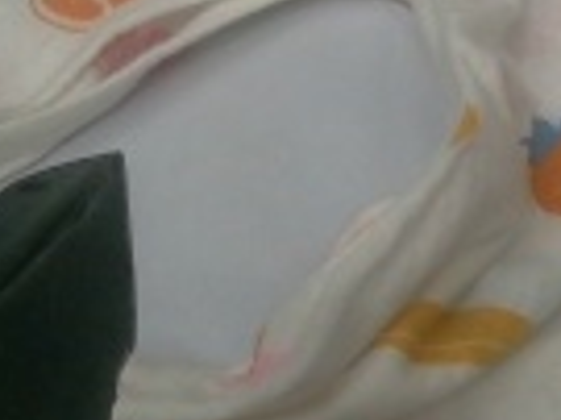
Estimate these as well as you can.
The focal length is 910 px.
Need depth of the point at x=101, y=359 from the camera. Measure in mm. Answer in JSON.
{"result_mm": 90}
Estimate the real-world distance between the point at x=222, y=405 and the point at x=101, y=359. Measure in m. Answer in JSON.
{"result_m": 0.064}
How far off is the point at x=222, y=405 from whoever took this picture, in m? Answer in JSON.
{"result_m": 0.151}
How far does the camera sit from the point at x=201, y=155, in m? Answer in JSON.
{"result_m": 0.206}
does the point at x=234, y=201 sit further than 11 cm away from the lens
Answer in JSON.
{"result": true}
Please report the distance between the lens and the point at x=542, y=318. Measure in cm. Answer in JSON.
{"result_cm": 16.3}
